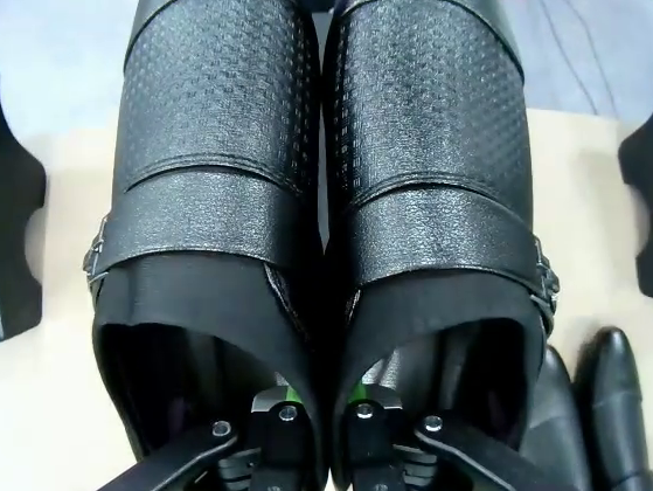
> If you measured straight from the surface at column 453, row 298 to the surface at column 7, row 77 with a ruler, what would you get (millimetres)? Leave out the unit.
2072
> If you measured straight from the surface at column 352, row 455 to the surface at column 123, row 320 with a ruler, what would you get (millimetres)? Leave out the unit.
63
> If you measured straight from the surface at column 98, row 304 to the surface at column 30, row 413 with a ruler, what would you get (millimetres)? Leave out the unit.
381
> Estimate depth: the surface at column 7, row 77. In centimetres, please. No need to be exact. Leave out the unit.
138
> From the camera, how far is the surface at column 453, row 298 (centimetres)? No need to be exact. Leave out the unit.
10
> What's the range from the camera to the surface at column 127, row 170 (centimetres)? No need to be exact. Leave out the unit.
12
